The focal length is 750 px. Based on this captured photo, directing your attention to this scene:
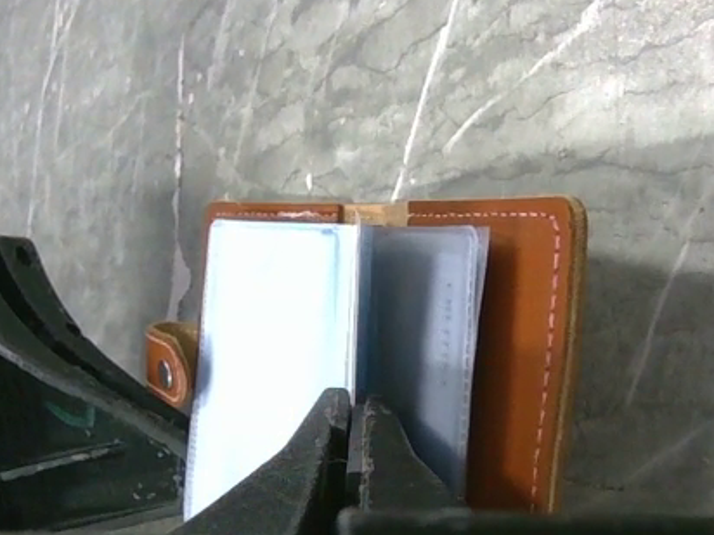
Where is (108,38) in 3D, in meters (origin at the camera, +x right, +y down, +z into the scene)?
(-0.107, -0.098, 0.337)

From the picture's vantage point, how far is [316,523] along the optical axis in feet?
0.27

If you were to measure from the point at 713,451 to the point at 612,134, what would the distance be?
2.35 inches

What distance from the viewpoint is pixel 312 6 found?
21.7 centimetres

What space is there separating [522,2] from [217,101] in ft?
0.42

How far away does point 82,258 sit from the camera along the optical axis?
1.180 ft

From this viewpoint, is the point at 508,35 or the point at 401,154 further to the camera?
the point at 401,154

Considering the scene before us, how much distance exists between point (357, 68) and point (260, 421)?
95 millimetres

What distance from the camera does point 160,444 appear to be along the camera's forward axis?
0.22 m

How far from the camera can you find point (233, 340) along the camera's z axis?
202mm

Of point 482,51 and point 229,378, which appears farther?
point 229,378

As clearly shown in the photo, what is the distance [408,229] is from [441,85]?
0.04 meters

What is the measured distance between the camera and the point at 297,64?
222mm

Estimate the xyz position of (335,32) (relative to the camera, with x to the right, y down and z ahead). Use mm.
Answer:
(-6, -63, 208)

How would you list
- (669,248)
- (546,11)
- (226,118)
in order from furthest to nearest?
1. (226,118)
2. (546,11)
3. (669,248)

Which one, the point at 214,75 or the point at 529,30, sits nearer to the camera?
the point at 529,30

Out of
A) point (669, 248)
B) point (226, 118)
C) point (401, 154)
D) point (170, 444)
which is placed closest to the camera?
point (669, 248)

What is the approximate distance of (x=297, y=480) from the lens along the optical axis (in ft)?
0.32

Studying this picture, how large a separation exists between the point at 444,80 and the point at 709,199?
7.1cm

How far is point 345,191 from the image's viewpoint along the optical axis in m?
0.20

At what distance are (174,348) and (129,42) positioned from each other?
0.16m

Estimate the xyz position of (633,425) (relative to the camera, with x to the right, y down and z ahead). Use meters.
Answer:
(0.051, 0.029, 0.134)

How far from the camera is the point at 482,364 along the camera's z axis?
139 millimetres
